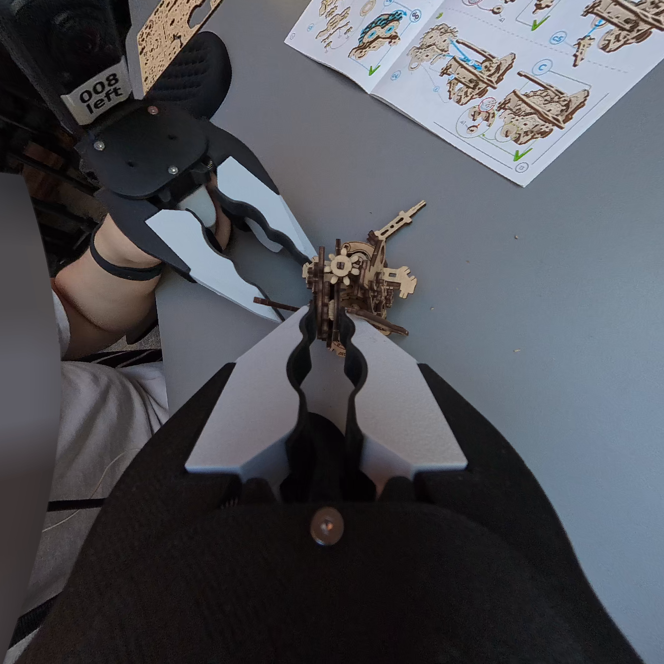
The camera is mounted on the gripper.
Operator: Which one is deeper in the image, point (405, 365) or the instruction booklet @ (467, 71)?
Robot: The instruction booklet @ (467, 71).
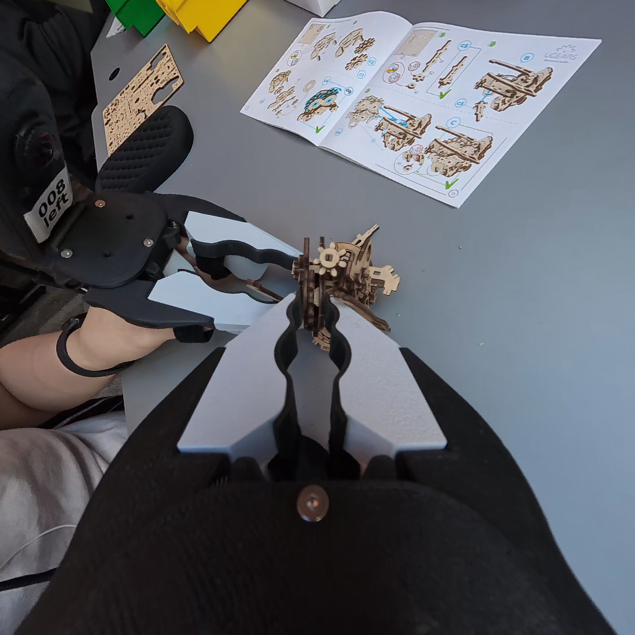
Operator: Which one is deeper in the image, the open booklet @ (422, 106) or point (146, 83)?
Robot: Point (146, 83).
